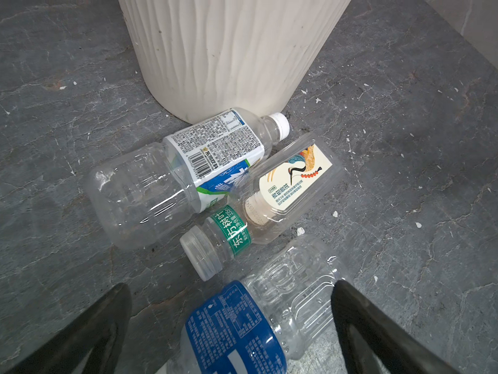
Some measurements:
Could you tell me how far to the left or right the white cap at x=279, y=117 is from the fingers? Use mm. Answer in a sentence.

Centering the tool tip on the white cap at x=279, y=117 calls for a sideways translation of 54 millimetres right.

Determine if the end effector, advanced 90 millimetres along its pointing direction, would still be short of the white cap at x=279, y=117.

Yes.

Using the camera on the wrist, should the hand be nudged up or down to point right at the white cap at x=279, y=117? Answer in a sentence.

To point straight at the white cap at x=279, y=117, the robot's hand shifts in its camera picture up.

